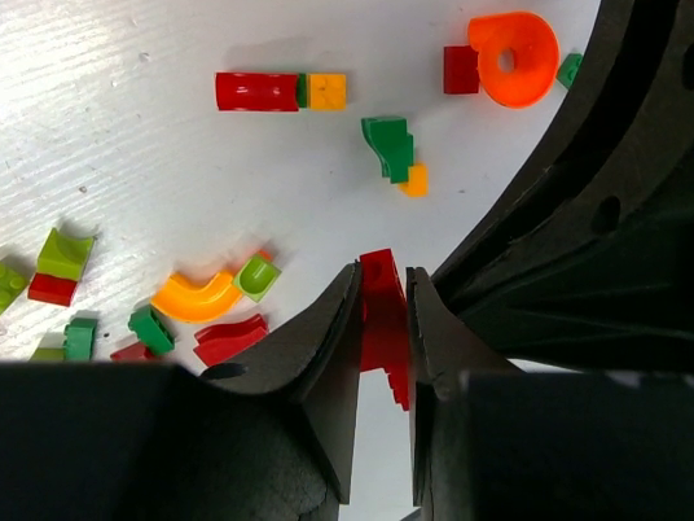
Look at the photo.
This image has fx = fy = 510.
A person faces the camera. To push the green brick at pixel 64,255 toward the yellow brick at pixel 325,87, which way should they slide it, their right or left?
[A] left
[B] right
[A] left
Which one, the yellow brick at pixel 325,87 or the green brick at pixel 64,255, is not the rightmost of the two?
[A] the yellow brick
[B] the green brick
[B] the green brick
